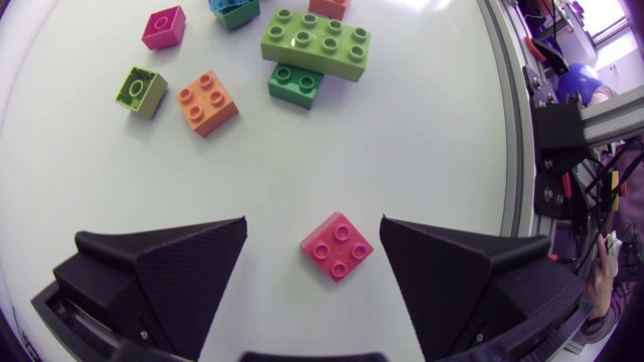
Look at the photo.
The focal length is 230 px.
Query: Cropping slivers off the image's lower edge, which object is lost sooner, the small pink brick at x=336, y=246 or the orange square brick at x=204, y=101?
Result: the small pink brick
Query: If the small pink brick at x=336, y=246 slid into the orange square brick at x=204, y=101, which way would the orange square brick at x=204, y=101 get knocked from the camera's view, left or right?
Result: left
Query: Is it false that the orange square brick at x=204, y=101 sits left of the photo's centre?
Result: no
